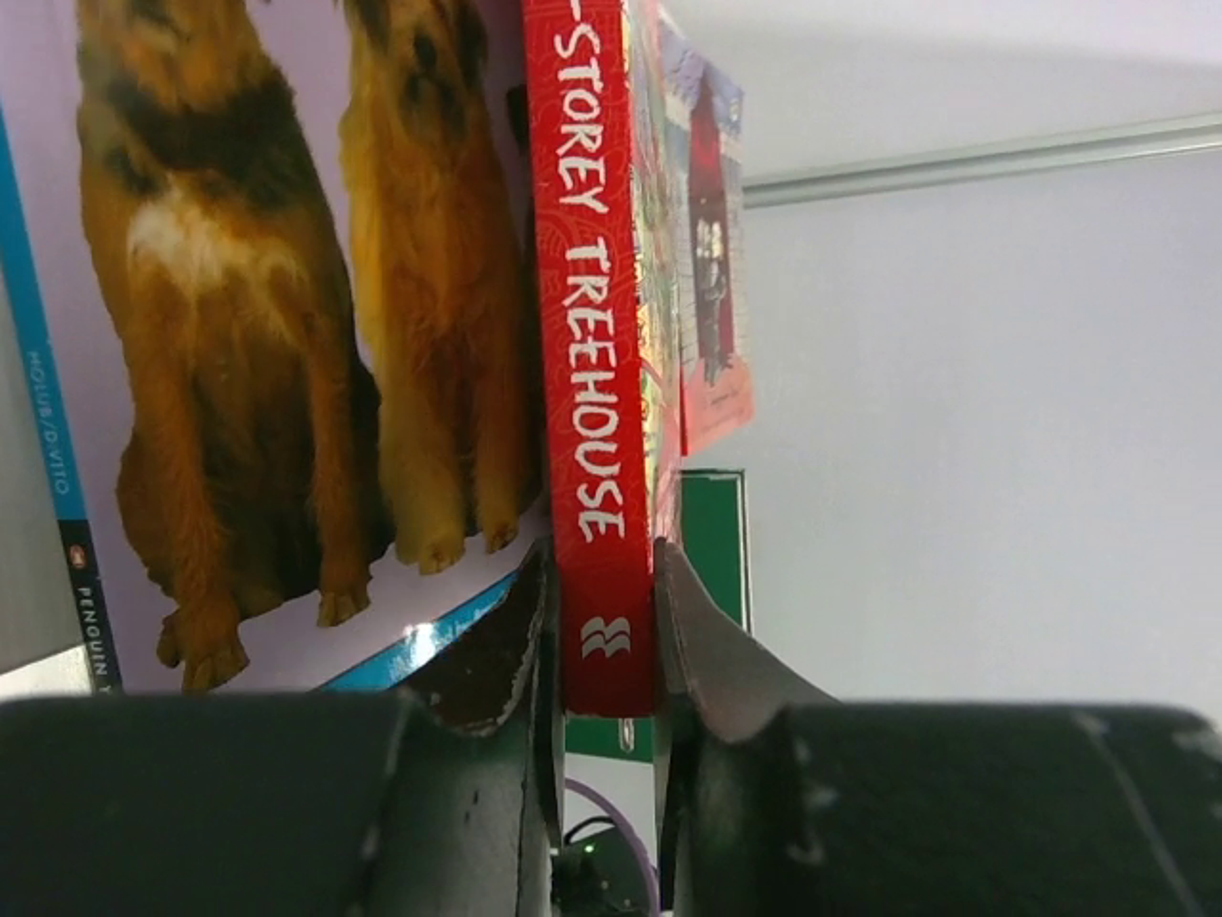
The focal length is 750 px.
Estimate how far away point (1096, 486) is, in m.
0.75
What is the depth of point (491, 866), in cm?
6.0
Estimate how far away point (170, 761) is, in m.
0.03
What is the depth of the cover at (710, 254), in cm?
38.3
